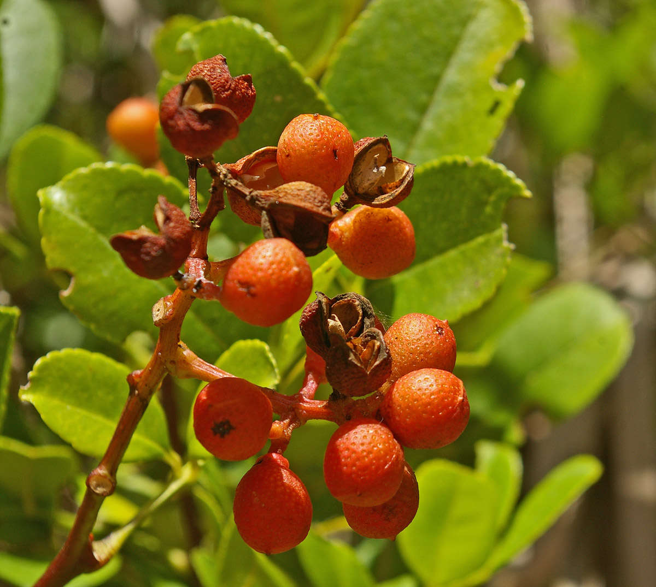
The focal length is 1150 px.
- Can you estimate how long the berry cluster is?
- About 3.1 cm
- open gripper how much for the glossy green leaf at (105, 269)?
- About 1.3 cm
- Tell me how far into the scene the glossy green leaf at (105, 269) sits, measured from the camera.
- About 9.3 cm
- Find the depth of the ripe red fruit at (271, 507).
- About 7.2 cm
